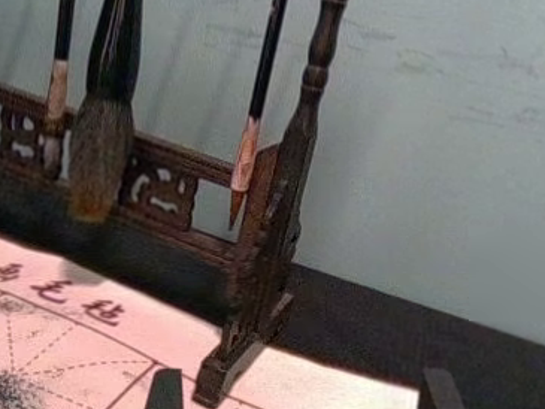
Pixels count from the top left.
depth reading for pixel (x=153, y=209) - 0.338 meters
pixel (x=430, y=312) camera range - 0.422 meters
dist pixel (x=448, y=115) to pixel (x=153, y=209) - 0.205 meters
pixel (x=327, y=264)/pixel (x=58, y=100) farther from lens - Pixel (x=327, y=264)
camera-to-pixel (x=393, y=327) distance - 0.395 meters
distance between pixel (x=327, y=264) and pixel (x=430, y=312) - 0.082 meters
pixel (x=70, y=287) camera range - 0.358 meters
pixel (x=448, y=115) distance from viewpoint - 0.395 meters
